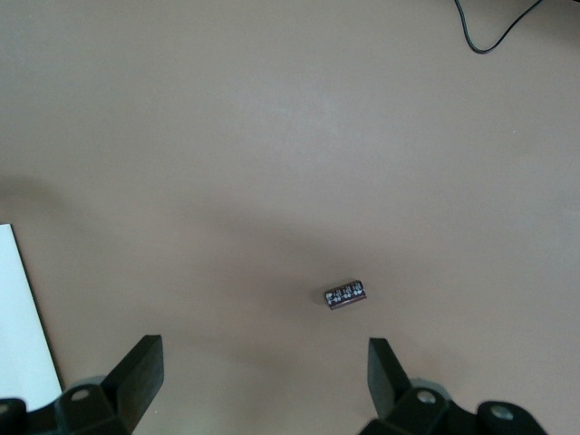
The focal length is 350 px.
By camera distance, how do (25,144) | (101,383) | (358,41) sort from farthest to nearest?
(25,144)
(358,41)
(101,383)

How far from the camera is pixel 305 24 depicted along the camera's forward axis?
0.526m

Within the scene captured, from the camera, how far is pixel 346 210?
1.846 feet

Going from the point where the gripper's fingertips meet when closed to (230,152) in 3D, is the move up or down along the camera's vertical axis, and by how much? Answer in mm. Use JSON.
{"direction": "up", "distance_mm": 165}

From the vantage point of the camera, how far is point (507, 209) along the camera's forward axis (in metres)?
0.552

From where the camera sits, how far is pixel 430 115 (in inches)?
21.14

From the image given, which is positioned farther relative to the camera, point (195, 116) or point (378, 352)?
point (195, 116)

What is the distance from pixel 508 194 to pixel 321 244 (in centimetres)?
30.6

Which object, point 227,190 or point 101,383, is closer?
point 101,383

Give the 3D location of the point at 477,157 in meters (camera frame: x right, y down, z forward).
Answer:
(0.288, -0.096, 0.543)

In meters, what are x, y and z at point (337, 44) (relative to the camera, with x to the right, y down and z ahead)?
(0.069, -0.264, 0.528)

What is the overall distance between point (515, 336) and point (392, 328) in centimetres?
20.5

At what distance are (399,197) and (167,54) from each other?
1.394 ft

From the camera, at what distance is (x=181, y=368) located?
0.613 metres

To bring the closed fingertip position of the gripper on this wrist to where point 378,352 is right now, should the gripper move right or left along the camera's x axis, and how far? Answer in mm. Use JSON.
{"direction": "right", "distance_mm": 44}

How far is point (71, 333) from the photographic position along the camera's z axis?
612 mm

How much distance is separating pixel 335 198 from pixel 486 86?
0.927ft

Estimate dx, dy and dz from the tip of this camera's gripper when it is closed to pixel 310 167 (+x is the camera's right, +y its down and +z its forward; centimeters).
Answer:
(3.9, -14.1, 39.1)

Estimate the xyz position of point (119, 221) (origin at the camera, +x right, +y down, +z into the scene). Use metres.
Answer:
(-0.288, 0.004, 0.580)

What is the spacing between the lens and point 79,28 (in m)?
0.539

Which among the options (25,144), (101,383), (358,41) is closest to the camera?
(101,383)

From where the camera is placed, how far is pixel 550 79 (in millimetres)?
523

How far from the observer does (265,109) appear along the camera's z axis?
1.788 ft

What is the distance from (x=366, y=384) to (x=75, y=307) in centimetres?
52.3

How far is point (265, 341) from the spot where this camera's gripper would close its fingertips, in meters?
0.462

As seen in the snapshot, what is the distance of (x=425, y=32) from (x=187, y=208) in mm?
458

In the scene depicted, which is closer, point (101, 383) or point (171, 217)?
point (101, 383)
